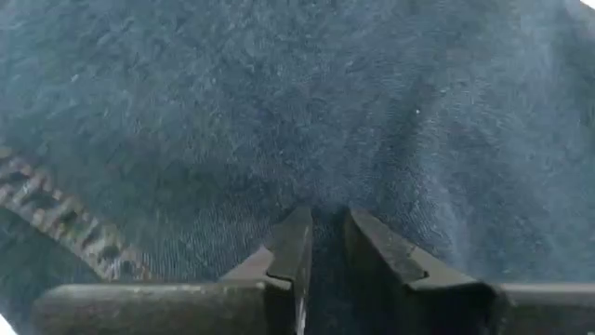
Seen from the wrist camera, the dark fabric seen at column 207, row 113 is offset from the fingertips by 4.4 cm to the left.
Only counting the approach direction, the dark fabric seen at column 207, row 113 is forward of the fingertip plane by 1.3 cm.
